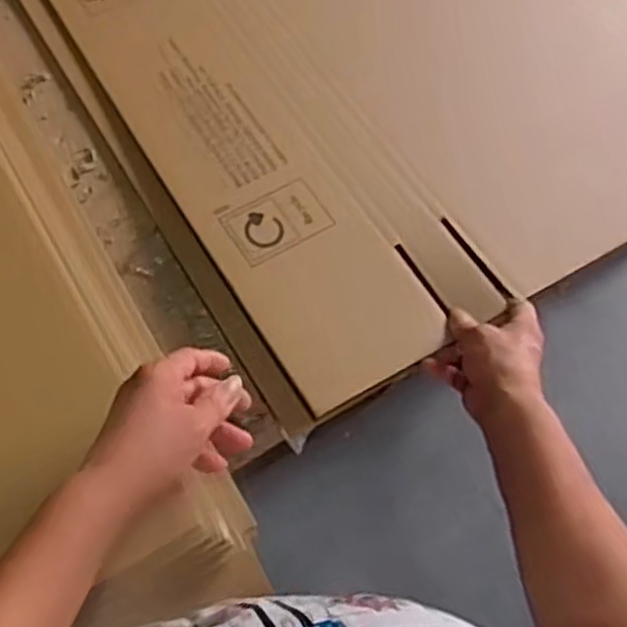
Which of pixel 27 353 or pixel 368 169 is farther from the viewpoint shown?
pixel 368 169

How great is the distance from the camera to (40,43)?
801mm

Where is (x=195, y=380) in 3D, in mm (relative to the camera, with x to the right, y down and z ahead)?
(-89, 48, 542)

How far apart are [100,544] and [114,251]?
1.225 feet

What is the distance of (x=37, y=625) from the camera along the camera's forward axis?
1.251 ft

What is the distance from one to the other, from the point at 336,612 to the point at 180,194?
1.662ft

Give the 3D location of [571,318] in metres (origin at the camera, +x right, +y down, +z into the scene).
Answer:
(0.618, 0.009, 2.019)

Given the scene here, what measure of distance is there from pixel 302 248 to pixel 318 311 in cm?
6.7

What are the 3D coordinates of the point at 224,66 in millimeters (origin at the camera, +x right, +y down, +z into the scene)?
(-101, -271, 809)

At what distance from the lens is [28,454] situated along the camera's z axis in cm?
54.3

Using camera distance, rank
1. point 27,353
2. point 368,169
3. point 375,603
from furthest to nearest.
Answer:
point 368,169 > point 27,353 > point 375,603

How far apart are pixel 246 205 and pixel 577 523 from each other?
39.7 cm

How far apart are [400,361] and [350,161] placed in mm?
226

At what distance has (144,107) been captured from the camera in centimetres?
77.4

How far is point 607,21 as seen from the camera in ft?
3.011

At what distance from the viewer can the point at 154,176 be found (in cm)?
74.8

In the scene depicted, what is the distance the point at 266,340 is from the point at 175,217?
0.517ft

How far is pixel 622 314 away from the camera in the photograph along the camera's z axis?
196.0 cm

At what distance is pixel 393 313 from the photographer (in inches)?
27.99

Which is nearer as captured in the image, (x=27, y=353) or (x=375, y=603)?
(x=375, y=603)

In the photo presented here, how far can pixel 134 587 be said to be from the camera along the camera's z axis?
0.538 m

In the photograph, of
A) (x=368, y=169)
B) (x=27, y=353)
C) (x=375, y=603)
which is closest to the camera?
(x=375, y=603)
